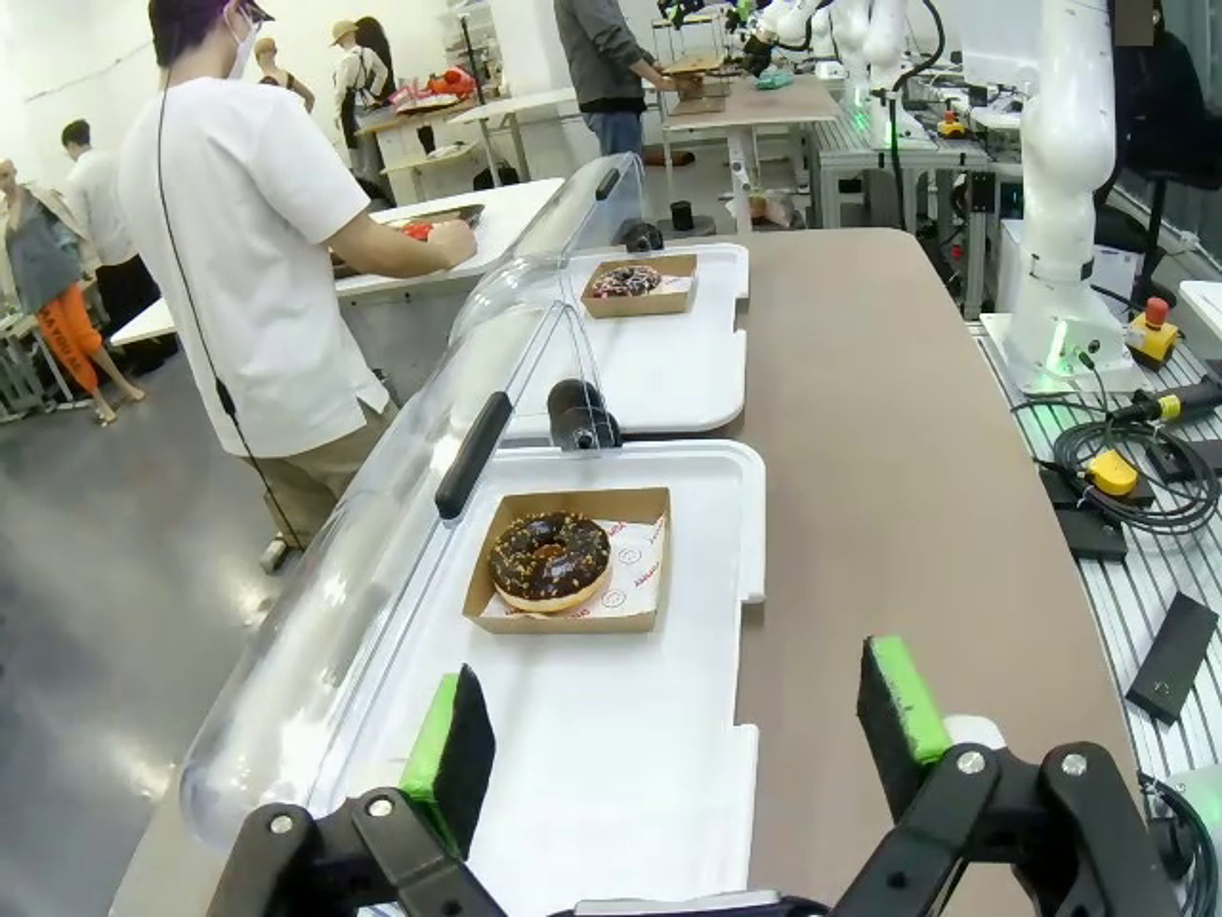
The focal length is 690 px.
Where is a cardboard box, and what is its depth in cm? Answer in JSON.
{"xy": [638, 507], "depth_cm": 56.3}
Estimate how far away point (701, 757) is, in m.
0.393
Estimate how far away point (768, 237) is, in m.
1.039
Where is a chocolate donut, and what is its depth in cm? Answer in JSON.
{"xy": [548, 562], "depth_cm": 50.6}
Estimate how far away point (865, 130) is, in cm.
225.0
